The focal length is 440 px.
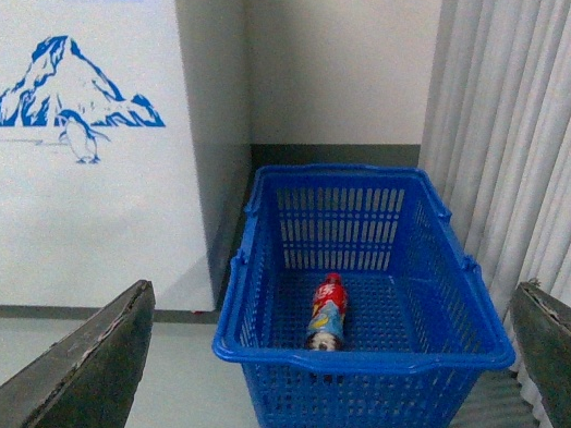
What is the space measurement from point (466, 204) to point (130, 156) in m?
0.613

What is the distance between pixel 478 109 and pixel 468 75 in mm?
115

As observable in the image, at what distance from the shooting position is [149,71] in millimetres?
527

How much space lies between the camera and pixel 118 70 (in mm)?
527

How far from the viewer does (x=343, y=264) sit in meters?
0.909

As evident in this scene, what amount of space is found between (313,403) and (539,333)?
52.2 cm

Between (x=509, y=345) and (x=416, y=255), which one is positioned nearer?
(x=509, y=345)

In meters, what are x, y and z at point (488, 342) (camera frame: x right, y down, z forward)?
(0.234, 0.148, 0.498)

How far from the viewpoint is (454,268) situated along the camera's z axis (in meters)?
0.601

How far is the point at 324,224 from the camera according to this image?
86.6cm

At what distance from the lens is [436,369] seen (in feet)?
1.564

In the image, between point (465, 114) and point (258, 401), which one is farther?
point (465, 114)

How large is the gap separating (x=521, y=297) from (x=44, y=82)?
594mm

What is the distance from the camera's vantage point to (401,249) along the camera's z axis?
866mm

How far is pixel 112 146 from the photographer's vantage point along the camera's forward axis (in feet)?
1.913

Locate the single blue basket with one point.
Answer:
(363,359)

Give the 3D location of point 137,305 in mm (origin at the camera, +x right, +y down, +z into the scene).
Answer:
(-30, 19, 91)
